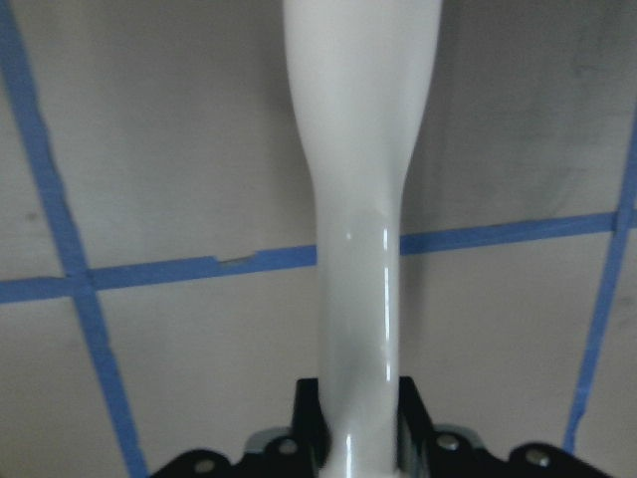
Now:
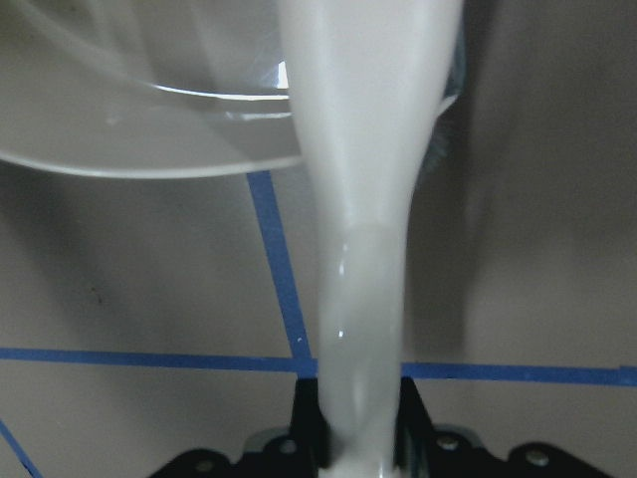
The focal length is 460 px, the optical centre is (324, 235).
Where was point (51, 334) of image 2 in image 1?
out of view
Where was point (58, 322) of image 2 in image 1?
out of view
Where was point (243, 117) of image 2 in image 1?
out of view
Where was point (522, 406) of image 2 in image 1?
out of view
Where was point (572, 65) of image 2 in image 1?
out of view
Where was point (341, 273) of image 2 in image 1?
moved
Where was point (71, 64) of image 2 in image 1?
out of view
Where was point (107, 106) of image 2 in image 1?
out of view
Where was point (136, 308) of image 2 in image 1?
out of view
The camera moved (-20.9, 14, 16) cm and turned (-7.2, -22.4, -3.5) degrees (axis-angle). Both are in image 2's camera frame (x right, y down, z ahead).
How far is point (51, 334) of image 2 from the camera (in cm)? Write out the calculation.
Match in image 1: out of view, so can't triangulate
Estimated depth ≈ 25.2 cm
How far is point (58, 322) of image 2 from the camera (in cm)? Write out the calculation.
Match in image 1: out of view, so can't triangulate
Estimated depth ≈ 24.6 cm
